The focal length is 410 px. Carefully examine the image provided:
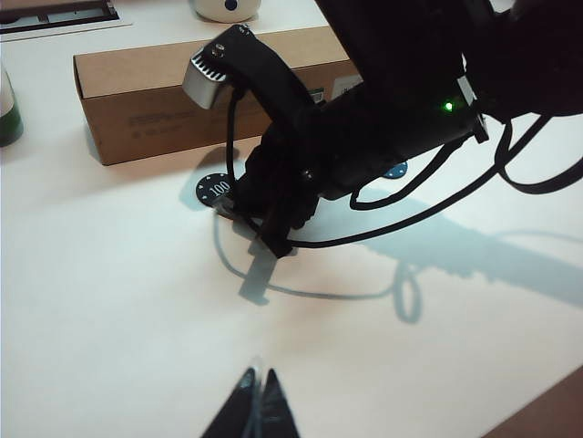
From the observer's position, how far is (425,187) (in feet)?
1.265

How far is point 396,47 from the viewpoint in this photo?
20.2cm

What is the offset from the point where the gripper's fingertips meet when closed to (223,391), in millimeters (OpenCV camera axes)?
(-37, 67, 160)

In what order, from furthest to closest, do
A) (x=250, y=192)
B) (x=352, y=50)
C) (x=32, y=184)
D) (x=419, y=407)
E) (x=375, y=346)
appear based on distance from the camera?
(x=32, y=184), (x=250, y=192), (x=375, y=346), (x=419, y=407), (x=352, y=50)

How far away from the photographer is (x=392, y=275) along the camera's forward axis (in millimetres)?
321

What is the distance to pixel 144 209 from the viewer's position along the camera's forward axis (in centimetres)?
33.4

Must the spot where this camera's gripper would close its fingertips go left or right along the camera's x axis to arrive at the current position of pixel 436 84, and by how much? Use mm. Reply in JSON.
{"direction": "right", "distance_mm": 78}

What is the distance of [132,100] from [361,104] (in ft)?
0.624

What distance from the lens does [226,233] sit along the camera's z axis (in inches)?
12.91

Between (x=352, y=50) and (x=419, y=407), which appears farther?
(x=419, y=407)

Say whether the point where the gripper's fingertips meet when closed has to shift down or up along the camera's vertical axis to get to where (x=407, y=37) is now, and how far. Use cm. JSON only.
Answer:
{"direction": "up", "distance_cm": 12.5}

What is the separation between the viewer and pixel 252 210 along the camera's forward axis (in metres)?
0.318

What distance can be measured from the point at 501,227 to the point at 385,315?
5.78 inches

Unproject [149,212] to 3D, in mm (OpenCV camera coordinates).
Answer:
(-120, -6, 333)

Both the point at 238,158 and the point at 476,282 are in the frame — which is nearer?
the point at 476,282

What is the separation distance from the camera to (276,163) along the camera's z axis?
0.265 meters

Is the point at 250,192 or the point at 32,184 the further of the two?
the point at 32,184

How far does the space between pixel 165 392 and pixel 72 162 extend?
0.218m

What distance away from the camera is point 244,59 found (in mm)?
238

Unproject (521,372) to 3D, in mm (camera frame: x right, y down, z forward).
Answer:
(151, 104, 283)

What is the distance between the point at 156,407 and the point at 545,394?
0.249 meters

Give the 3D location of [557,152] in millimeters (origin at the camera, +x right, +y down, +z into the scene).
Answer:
(274, -71, 440)

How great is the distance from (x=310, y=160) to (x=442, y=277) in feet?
0.494

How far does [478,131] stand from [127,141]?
0.892 feet

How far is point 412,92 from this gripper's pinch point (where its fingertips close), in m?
0.171

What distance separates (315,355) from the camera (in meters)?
0.275

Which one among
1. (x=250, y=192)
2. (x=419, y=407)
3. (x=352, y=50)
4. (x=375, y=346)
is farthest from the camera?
(x=250, y=192)
